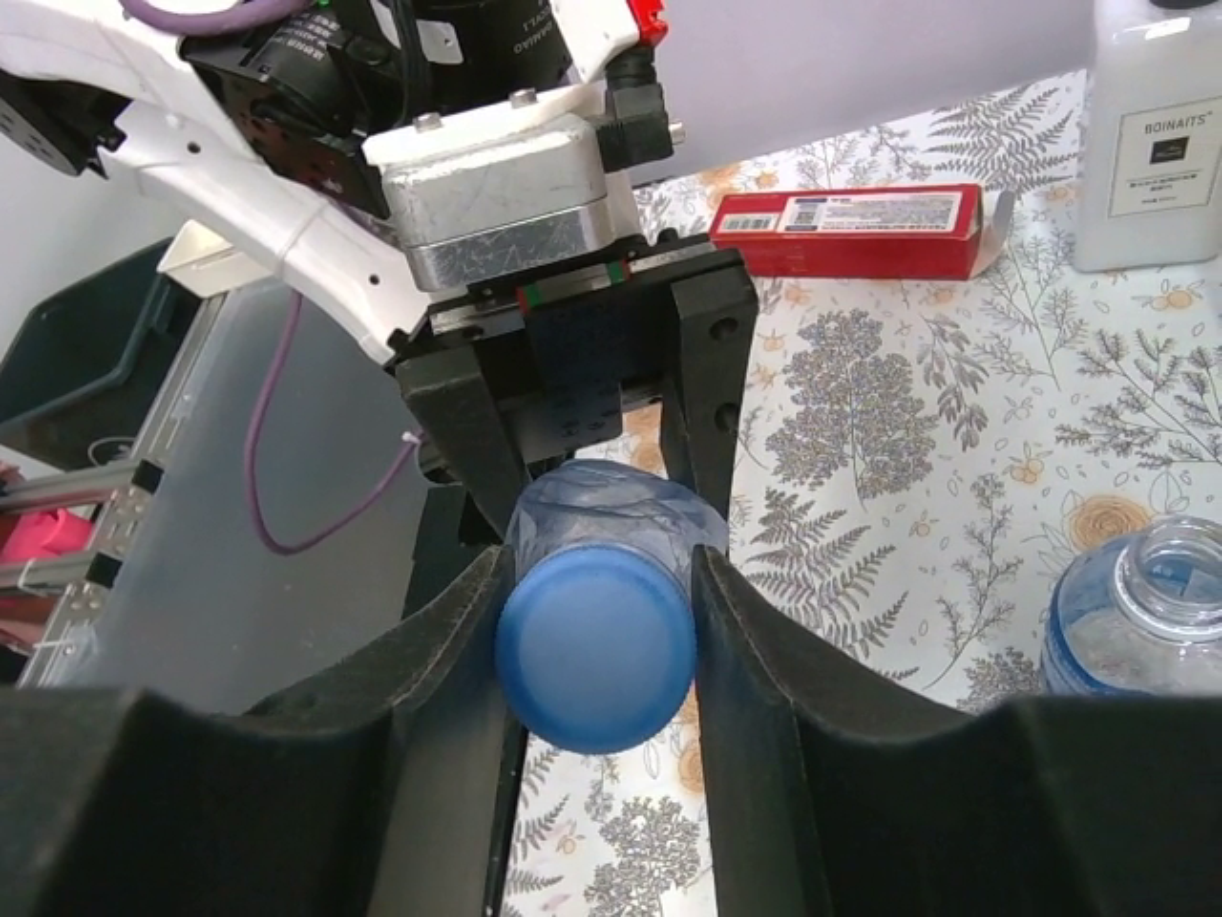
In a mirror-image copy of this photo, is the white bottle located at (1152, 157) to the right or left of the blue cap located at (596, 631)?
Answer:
left
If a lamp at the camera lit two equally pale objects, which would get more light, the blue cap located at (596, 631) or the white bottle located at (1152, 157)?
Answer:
the blue cap
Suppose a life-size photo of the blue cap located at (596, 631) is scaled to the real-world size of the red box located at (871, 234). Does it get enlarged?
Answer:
yes
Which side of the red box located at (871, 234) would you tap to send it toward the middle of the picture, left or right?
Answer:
right
